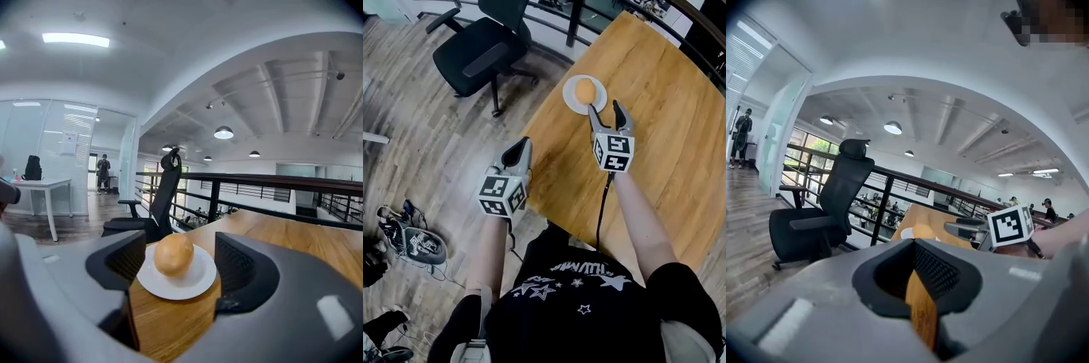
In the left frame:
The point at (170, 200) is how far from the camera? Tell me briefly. Maybe 72.0cm.
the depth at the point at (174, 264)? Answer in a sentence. The point at (174, 264) sits about 14.7cm away.
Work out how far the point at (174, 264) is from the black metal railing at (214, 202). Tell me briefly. Around 82.2cm.
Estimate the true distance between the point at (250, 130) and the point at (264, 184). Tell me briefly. Roughly 493.1cm in a straight line.
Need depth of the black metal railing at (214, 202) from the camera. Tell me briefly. Depth: 91.1cm.
